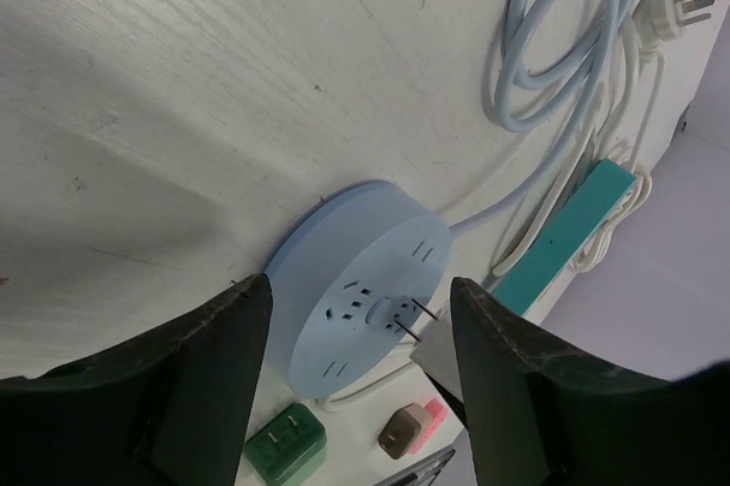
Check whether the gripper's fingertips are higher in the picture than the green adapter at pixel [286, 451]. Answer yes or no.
yes
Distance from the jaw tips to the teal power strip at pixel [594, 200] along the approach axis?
around 19.0 centimeters
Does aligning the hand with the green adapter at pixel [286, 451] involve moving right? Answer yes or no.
no
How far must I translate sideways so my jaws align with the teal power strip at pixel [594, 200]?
18.7 centimeters right
